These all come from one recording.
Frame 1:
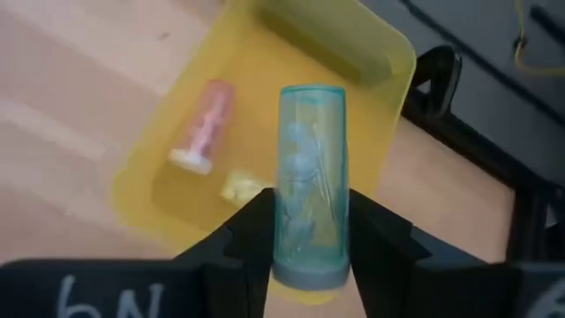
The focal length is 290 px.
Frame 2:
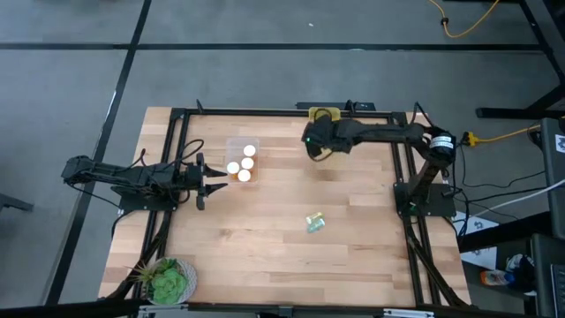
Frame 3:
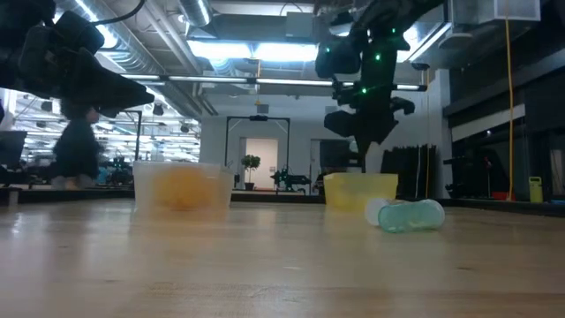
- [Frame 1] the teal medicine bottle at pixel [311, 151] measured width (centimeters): 2.3
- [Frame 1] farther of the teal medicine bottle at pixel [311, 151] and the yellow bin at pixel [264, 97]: yellow bin
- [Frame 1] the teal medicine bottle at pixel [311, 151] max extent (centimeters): 6.1
